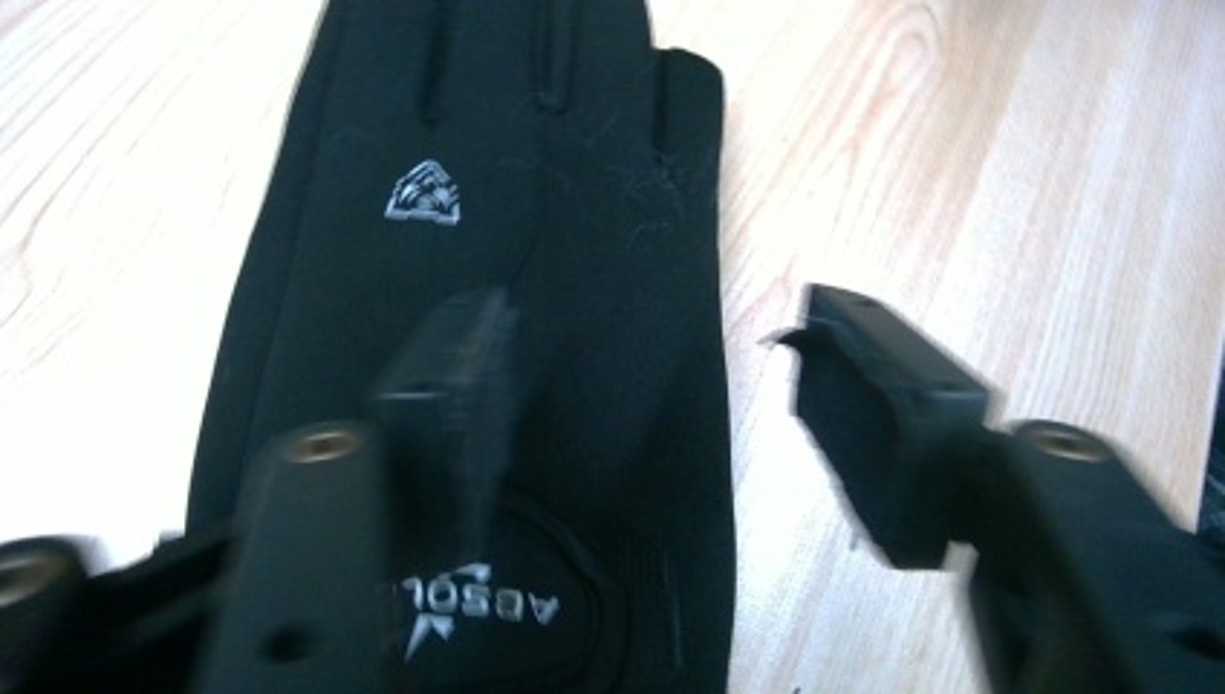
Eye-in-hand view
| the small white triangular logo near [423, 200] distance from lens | 0.15 m |
